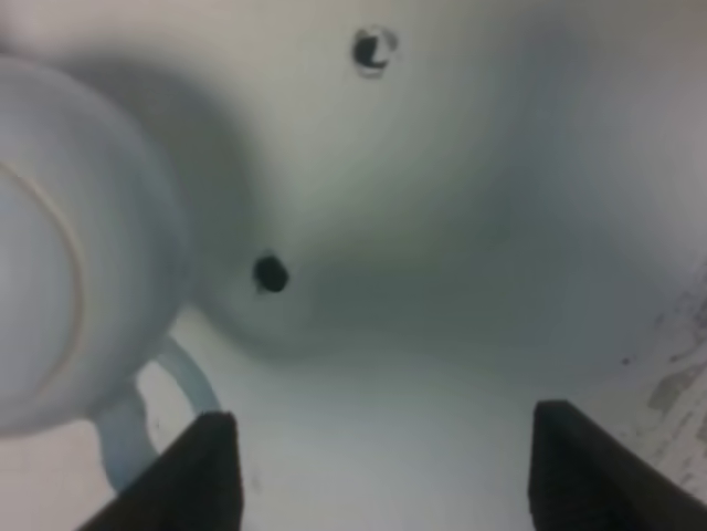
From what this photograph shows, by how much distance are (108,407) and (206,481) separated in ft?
0.337

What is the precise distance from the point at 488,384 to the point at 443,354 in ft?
0.055

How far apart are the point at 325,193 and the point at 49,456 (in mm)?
108

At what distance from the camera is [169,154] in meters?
0.174

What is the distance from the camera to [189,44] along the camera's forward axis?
16.8 centimetres

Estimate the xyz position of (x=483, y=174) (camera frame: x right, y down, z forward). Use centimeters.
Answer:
(3.6, -2.6, 18.2)

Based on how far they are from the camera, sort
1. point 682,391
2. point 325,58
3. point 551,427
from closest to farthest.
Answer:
point 551,427 < point 325,58 < point 682,391

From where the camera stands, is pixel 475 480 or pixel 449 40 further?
pixel 475 480

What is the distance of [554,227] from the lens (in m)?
0.187

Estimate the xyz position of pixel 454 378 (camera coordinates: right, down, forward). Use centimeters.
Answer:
(3.0, 3.2, 19.5)

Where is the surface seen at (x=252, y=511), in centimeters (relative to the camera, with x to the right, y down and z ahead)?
(-3.0, 7.2, 20.0)

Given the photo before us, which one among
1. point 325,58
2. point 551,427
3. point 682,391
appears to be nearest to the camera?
point 551,427

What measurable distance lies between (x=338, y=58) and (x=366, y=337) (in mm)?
77

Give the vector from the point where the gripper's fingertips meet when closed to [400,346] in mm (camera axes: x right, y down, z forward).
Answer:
(9, -9, 72)

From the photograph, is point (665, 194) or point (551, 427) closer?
point (551, 427)

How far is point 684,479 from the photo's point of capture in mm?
208

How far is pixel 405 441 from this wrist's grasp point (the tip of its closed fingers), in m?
0.082

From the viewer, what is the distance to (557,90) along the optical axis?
7.04 inches

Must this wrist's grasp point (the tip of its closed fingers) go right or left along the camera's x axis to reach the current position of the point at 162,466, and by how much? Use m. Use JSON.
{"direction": "left", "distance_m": 0.032}

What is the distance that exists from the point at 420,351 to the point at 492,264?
0.105 feet

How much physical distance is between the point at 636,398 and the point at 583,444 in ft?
0.381

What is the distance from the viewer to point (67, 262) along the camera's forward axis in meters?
0.126

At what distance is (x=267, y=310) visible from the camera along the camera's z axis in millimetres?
186

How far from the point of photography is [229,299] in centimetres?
18.5

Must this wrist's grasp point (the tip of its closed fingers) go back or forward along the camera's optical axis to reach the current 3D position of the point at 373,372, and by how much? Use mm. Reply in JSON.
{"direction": "forward", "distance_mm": 73}

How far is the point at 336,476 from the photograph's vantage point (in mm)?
200
